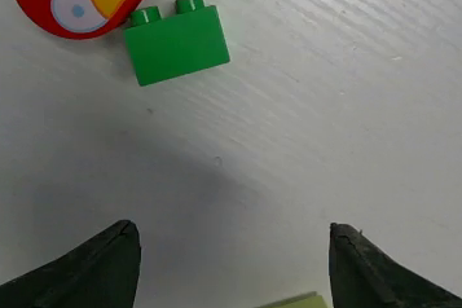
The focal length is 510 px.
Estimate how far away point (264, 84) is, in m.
0.24
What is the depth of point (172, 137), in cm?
23.2
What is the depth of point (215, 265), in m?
0.25
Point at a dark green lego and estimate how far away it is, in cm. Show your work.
Position in the image: (184, 43)
Endpoints: (128, 51), (220, 26)
Span in the image = √((220 - 128)² + (51 - 26)²) = 95 px
Physical span ≈ 3.6 cm
Depth = focal length × physical span / span in the image = 510 × 3.6 / 95 = 19.3 cm
